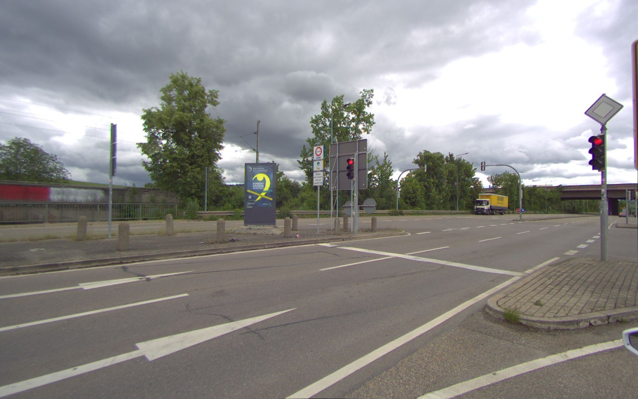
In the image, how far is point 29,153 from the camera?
39.7 m

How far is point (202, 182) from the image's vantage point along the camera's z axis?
79.9 ft

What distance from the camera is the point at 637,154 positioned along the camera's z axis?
27.4 ft

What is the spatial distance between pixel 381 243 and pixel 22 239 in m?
11.2

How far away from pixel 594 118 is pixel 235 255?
10476 millimetres

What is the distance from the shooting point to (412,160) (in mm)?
55459

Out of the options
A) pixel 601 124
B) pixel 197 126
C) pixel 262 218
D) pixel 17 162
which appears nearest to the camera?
pixel 601 124

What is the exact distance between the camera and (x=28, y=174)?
40.1 metres

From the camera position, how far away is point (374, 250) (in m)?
9.86

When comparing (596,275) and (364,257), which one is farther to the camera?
(364,257)

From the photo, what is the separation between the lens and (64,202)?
931 inches

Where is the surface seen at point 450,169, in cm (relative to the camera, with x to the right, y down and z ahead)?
(2347, -562, 5964)

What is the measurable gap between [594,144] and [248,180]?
1195 cm

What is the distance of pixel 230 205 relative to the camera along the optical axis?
26.5 metres

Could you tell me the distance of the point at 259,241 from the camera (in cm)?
1031

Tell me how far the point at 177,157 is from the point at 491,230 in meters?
20.9

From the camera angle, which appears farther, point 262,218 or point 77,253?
point 262,218

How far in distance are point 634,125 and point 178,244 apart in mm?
12444

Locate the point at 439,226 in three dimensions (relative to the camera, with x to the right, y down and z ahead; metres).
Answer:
(7.20, 1.43, 20.00)

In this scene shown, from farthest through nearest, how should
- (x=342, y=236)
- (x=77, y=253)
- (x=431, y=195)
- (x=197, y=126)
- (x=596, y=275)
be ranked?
1. (x=431, y=195)
2. (x=197, y=126)
3. (x=342, y=236)
4. (x=77, y=253)
5. (x=596, y=275)

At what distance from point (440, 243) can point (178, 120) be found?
65.8 feet

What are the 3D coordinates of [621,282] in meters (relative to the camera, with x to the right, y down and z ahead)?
(5.30, 1.37, 5.77)

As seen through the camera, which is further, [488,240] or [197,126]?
[197,126]
